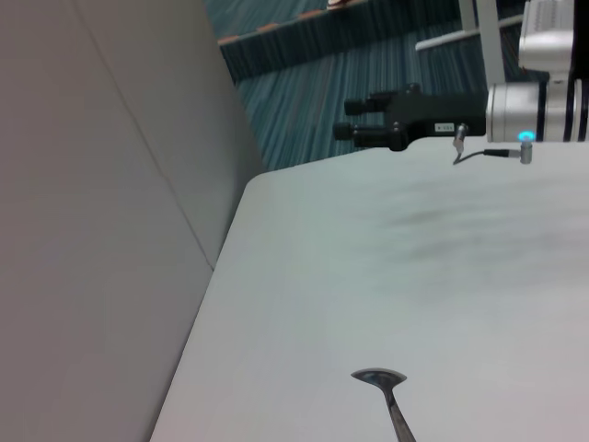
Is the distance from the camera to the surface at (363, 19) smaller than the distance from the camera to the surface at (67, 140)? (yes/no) No.
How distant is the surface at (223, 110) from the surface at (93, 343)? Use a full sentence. The actual distance between the surface at (93, 343) and the surface at (223, 110) is close to 454 mm.
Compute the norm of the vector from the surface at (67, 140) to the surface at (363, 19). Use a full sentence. The vector from the surface at (67, 140) to the surface at (363, 19) has a length of 1636 mm.
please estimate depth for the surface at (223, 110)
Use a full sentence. The surface at (223, 110) sits 841 mm from the camera.
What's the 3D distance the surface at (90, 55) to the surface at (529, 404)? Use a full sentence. The distance of the surface at (90, 55) from the surface at (529, 404) is about 504 mm.
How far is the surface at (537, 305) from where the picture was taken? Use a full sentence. The surface at (537, 305) appears at a camera distance of 484 mm.
